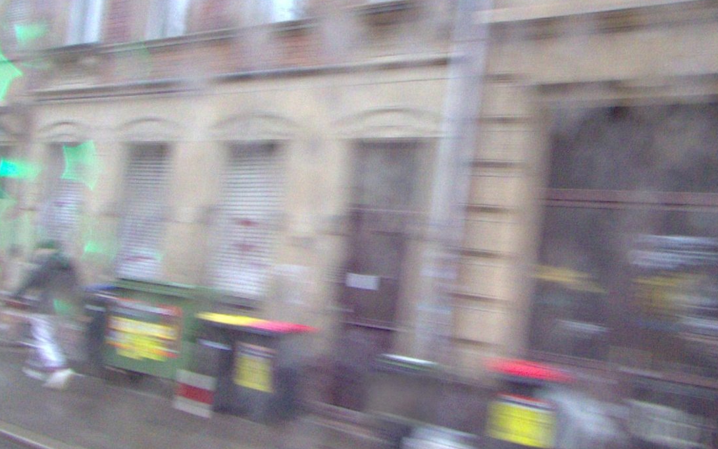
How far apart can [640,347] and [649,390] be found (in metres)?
0.39

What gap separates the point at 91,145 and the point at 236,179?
2958 mm

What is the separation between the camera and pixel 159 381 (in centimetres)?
853

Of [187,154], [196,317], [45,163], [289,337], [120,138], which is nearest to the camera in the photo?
[289,337]

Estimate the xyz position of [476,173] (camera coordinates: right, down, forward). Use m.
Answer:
(1.20, -0.50, 6.73)

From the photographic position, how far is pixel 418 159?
8.86 metres

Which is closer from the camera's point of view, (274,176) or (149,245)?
(274,176)

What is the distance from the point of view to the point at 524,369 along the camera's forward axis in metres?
5.54

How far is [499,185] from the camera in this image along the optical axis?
6.50 metres

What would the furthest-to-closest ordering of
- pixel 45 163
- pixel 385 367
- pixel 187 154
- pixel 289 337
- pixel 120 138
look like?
1. pixel 45 163
2. pixel 120 138
3. pixel 187 154
4. pixel 289 337
5. pixel 385 367

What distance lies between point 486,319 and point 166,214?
4.77 m

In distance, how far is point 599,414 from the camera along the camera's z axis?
19.9 ft

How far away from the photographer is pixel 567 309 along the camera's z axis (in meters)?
6.31

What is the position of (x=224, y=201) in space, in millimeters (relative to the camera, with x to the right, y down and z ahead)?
(-1779, -280, 8787)

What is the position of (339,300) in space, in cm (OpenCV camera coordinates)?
(-23, 86, 757)

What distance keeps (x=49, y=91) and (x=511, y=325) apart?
27.8 feet

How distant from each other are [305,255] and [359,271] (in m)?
0.70

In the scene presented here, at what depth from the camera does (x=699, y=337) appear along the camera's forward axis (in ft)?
18.8

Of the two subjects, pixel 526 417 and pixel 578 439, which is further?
pixel 578 439

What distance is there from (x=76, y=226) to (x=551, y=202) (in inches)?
284

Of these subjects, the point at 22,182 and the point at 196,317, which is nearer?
the point at 196,317

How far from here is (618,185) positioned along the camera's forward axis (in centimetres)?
630

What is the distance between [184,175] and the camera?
356 inches
